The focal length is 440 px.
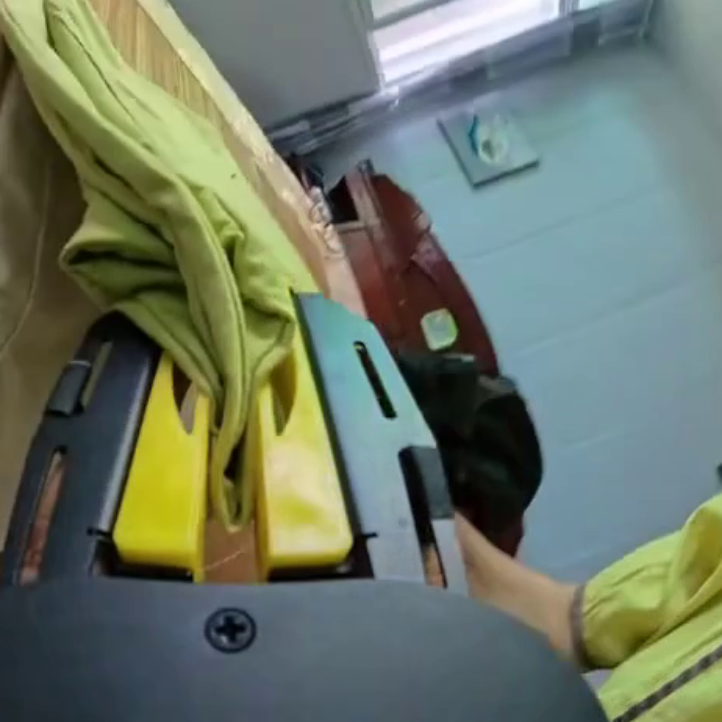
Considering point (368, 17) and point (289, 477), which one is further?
point (368, 17)

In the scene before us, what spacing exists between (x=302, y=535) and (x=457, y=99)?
326.7 centimetres

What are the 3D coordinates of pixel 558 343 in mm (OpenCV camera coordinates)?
(1151, -72, 2505)

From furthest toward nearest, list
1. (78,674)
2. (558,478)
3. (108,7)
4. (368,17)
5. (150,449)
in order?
(558,478) → (368,17) → (108,7) → (150,449) → (78,674)

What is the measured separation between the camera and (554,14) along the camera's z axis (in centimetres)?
235.0

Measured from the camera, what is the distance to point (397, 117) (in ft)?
9.00

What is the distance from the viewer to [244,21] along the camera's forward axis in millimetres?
1660

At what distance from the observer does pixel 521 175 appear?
2.65 m

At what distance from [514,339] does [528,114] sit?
152.1cm

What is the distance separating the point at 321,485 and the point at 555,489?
8.641ft

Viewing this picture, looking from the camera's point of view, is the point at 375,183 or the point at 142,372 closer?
the point at 142,372

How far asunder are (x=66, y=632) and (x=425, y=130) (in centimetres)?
318.2

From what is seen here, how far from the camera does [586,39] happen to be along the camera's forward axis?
2535 millimetres

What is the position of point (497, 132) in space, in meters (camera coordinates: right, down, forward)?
(0.990, -1.451, 2.687)

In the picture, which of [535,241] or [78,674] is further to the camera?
[535,241]

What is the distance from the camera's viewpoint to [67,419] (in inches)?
2.75

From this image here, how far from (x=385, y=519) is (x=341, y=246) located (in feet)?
7.92

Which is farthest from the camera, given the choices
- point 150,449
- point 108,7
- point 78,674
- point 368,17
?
point 368,17

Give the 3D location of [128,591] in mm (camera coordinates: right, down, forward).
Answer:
(-28, 32, 49)

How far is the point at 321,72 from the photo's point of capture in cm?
220.3

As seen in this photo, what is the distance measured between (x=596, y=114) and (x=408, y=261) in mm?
1769

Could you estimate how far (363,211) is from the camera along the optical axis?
247.7cm

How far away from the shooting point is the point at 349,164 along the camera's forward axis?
9.194 feet
